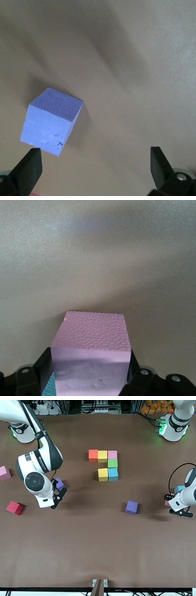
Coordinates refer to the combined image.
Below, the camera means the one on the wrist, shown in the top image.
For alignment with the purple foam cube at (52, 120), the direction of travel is left.
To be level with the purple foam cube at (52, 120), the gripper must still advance 7.3 centimetres.
